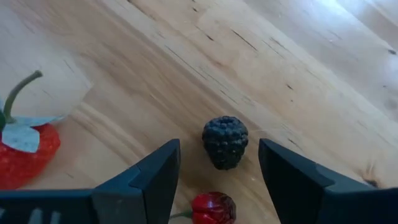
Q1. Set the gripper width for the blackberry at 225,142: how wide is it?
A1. 2.2 cm

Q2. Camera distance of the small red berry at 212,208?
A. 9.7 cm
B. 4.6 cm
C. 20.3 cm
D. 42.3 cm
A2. A

